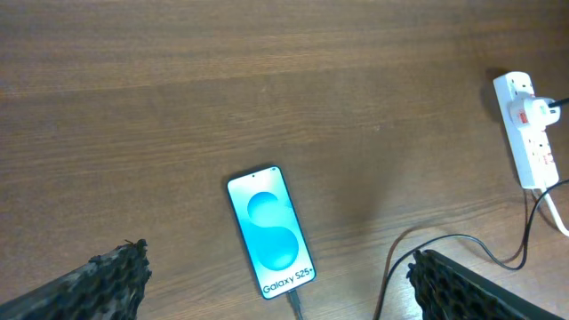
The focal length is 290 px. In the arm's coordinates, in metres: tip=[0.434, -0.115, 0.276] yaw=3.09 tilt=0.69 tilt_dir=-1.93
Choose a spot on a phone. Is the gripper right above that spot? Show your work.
Phone: at (268, 220)
Where the gripper would land: (228, 229)
Error right in the image ≈ 0.049 m
Error up in the image ≈ 0.012 m
Image right, in the arm's axes = (cos(yaw), sin(yaw)) = (cos(3.09), sin(3.09)) = (-0.999, 0.052)
Image up, in the arm's axes = (-sin(yaw), cos(yaw)) = (-0.052, -0.999)
Move = error right × image right + error up × image up = 0.049 × (-0.999, 0.052) + 0.012 × (-0.052, -0.999) = (-0.050, -0.009) m
Goal = tip + move = (0.434, -0.115) + (-0.050, -0.009) = (0.384, -0.124) m
Length of the move = √((-0.050)² + (-0.009)²) = 0.051 m
Lined up (within 0.02 m)? 0.051 ≥ 0.02, so no
